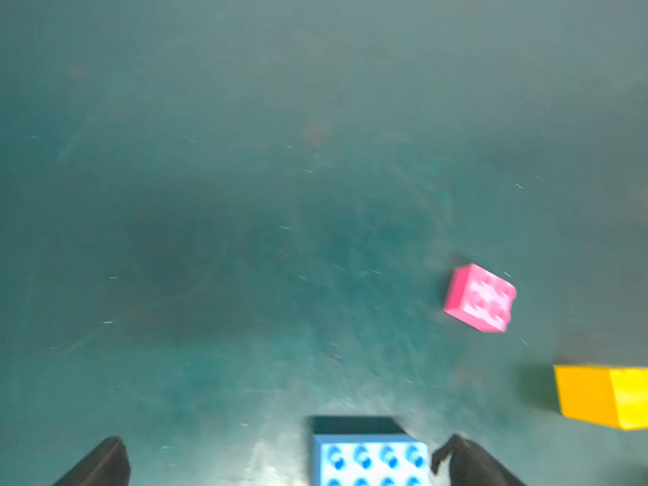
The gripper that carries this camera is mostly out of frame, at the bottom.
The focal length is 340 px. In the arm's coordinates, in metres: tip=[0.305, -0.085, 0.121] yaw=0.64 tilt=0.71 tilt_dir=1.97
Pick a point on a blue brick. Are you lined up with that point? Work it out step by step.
Blue brick: pixel (371, 469)
Going straight down, the gripper lands at: (251, 403)
Gap right in the picture ≈ 0.066 m
Gap up in the picture ≈ -0.032 m
Picture right, in the arm's axes = (cos(yaw), sin(yaw)) = (cos(0.64), sin(0.64)) = (0.802, 0.597)
Picture up, in the arm's axes = (-sin(yaw), cos(yaw)) = (-0.597, 0.802)
Move = gap right * picture right + gap up * picture up = 0.066 * (0.802, 0.597) + (-0.032) * (-0.597, 0.802) = (0.072, 0.014) m
Goal = tip + move = (0.305, -0.085) + (0.072, 0.014) = (0.377, -0.071) m
Distance to move = sqrt(0.072^2 + 0.014^2) = 0.073 m
Lined up (within 0.02 m)? 0.073 >= 0.02, so no
